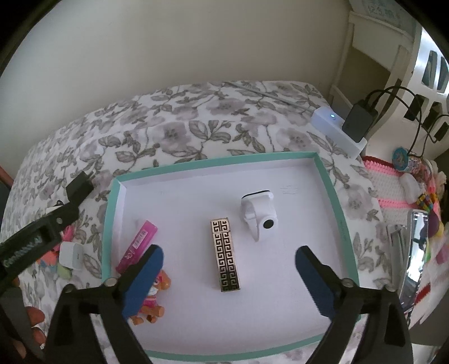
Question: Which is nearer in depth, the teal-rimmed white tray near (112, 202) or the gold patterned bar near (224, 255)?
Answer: gold patterned bar

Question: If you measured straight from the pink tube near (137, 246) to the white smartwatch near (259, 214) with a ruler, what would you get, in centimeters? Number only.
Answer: 14.7

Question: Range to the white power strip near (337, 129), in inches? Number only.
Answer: 9.5

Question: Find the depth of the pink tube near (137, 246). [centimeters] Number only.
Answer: 18.2

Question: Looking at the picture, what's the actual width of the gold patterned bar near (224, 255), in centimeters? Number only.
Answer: 1.8

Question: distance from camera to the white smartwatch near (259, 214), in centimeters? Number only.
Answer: 14.7

